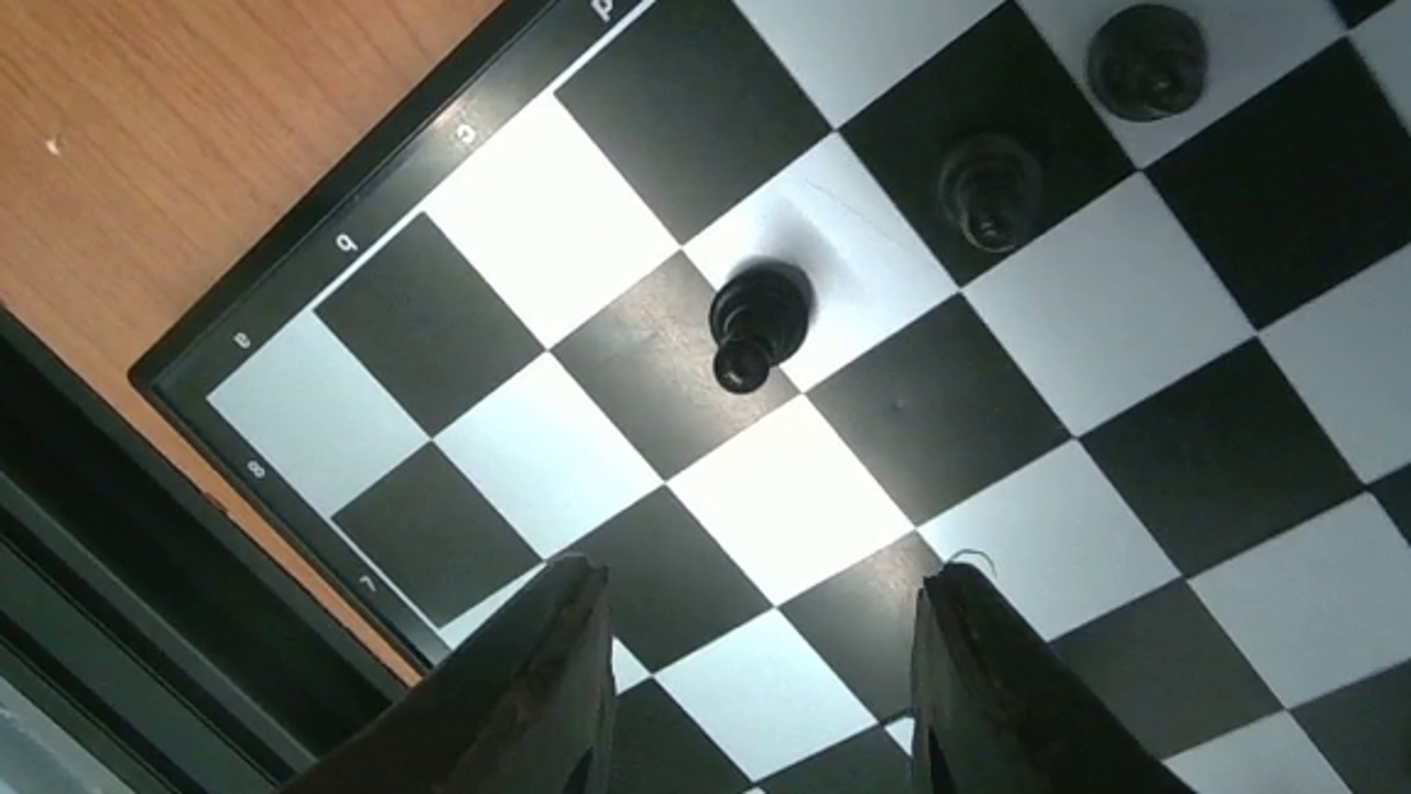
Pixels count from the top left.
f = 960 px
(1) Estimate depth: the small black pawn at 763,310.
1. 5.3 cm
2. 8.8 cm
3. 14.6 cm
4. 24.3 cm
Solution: 3
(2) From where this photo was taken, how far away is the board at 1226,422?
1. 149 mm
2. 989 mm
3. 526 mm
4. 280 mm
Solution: 1
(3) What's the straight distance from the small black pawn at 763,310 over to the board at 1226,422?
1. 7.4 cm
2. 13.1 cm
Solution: 1
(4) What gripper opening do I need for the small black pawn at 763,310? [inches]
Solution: 0.6 in
